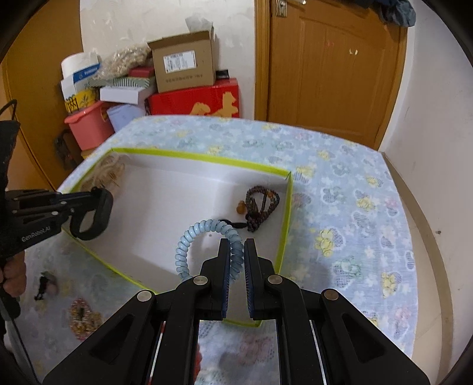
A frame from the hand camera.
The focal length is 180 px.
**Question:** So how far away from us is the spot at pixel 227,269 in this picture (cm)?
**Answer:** ~8.7 centimeters

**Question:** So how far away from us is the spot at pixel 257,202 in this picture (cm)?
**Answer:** ~18.9 centimeters

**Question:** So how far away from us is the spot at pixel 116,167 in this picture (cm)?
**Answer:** ~21.1 centimeters

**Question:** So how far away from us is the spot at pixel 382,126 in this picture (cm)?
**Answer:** ~83.7 centimeters

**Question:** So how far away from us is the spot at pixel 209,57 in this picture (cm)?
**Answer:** ~54.9 centimeters

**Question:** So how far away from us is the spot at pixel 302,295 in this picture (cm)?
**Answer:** ~6.2 centimeters

